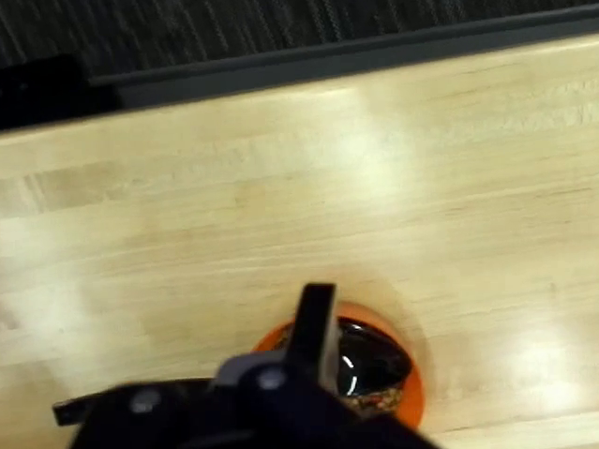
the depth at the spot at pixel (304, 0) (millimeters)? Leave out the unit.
1344
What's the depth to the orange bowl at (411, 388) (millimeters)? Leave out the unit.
449
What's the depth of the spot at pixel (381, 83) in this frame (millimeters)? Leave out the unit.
426
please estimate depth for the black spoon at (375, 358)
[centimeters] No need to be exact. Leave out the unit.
43
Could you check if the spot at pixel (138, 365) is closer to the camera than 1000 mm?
yes
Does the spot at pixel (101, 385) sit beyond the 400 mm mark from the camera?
yes
